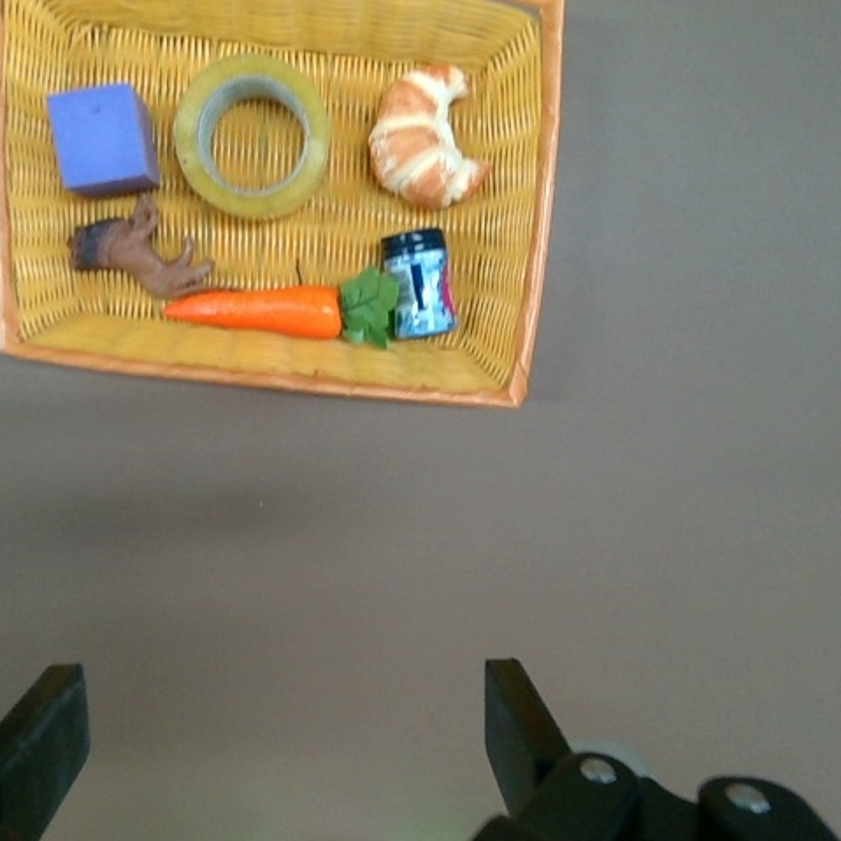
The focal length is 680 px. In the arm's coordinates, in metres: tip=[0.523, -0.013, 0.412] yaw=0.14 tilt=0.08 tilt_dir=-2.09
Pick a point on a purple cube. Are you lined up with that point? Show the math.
Purple cube: at (100, 123)
Where the gripper would land: (337, 410)
Gap right in the picture ≈ -0.159 m
Gap up in the picture ≈ 0.212 m
Picture right, in the arm's axes = (cos(yaw), sin(yaw)) = (cos(0.14), sin(0.14)) = (0.990, 0.140)
Picture up, in the arm's axes = (-sin(yaw), cos(yaw)) = (-0.140, 0.990)
Move = gap right × picture right + gap up × picture up = -0.159 × (0.990, 0.140) + 0.212 × (-0.140, 0.990) = (-0.187, 0.188) m
Goal = tip + move = (0.523, -0.013) + (-0.187, 0.188) = (0.336, 0.175) m
Distance to move = √((-0.187)² + 0.188²) = 0.265 m
Lined up (within 0.02 m)? 0.265 ≥ 0.02, so no
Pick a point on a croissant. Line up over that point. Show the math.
Croissant: at (420, 165)
Where the gripper would land: (337, 410)
Gap right in the picture ≈ 0.064 m
Gap up in the picture ≈ 0.185 m
Picture right, in the arm's axes = (cos(yaw), sin(yaw)) = (cos(0.14), sin(0.14)) = (0.990, 0.140)
Picture up, in the arm's axes = (-sin(yaw), cos(yaw)) = (-0.140, 0.990)
Move = gap right × picture right + gap up × picture up = 0.064 × (0.990, 0.140) + 0.185 × (-0.140, 0.990) = (0.037, 0.192) m
Goal = tip + move = (0.523, -0.013) + (0.037, 0.192) = (0.560, 0.179) m
Distance to move = √(0.037² + 0.192²) = 0.196 m
Lined up already (within 0.02 m)? 0.196 ≥ 0.02, so no
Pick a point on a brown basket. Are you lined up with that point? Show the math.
Brown basket: at (92, 320)
Where the gripper would land: (337, 410)
Gap right in the picture ≈ -0.191 m
Gap up in the picture ≈ 0.076 m
Picture right, in the arm's axes = (cos(yaw), sin(yaw)) = (cos(0.14), sin(0.14)) = (0.990, 0.140)
Picture up, in the arm's axes = (-sin(yaw), cos(yaw)) = (-0.140, 0.990)
Move = gap right × picture right + gap up × picture up = -0.191 × (0.990, 0.140) + 0.076 × (-0.140, 0.990) = (-0.200, 0.049) m
Goal = tip + move = (0.523, -0.013) + (-0.200, 0.049) = (0.323, 0.036) m
Distance to move = √((-0.200)² + 0.049²) = 0.206 m
Lined up (within 0.02 m)? 0.206 ≥ 0.02, so no
